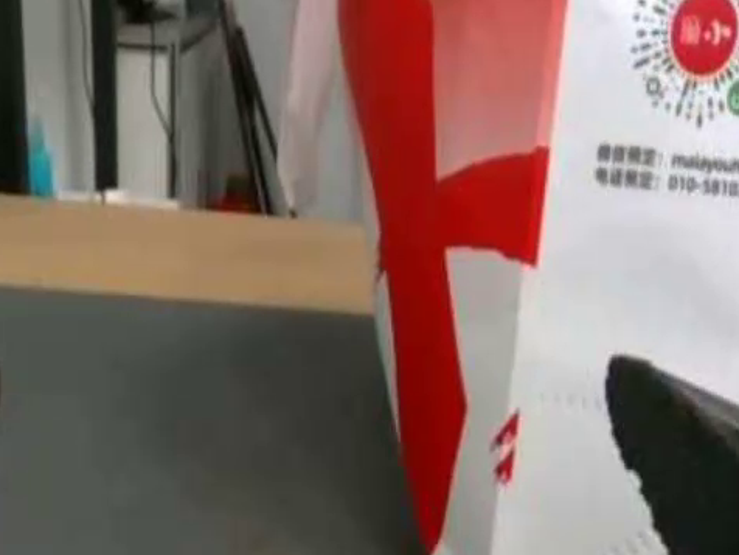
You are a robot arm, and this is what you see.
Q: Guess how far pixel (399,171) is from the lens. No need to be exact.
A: Approx. 33 cm
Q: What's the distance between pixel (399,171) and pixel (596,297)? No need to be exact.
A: Approx. 9 cm
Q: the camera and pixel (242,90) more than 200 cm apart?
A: Yes
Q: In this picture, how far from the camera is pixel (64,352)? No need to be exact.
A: Approx. 51 cm
